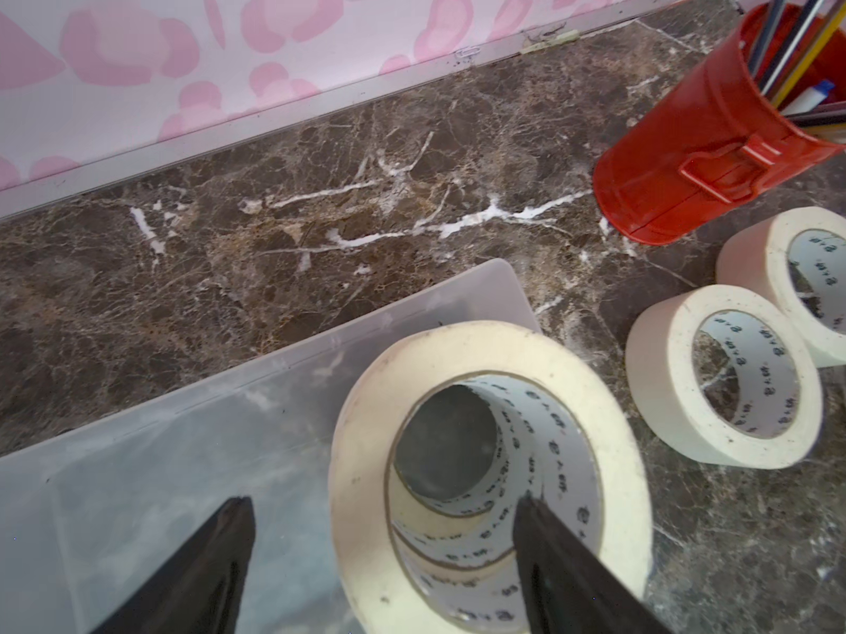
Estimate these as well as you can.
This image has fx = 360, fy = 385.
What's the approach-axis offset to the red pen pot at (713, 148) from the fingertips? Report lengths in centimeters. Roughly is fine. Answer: 17 cm
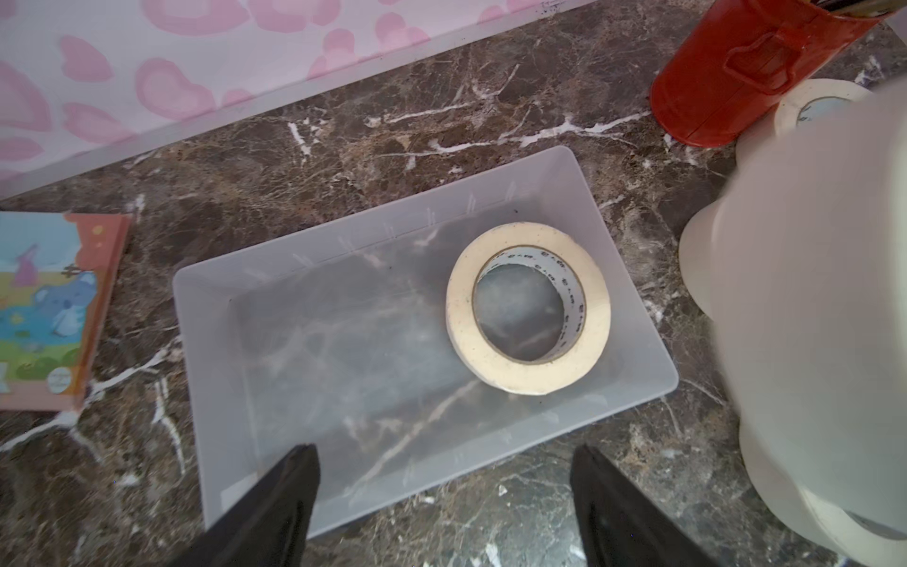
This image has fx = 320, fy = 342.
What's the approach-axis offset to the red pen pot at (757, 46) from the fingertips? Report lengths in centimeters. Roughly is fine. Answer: 20 cm
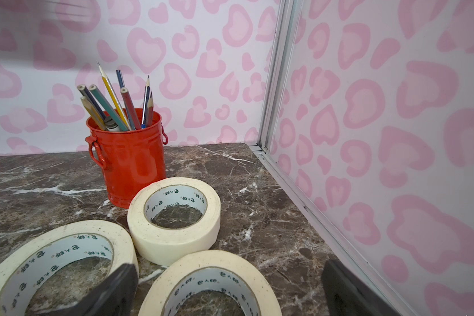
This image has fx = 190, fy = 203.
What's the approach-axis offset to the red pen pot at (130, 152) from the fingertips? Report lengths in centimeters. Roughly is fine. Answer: 16 cm
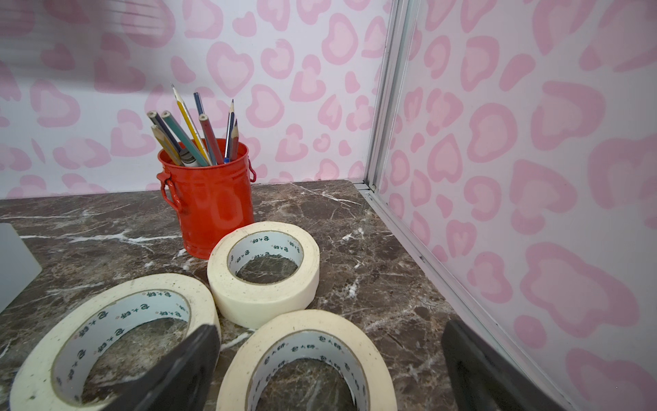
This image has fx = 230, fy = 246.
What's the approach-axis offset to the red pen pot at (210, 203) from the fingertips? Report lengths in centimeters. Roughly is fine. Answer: 16 cm
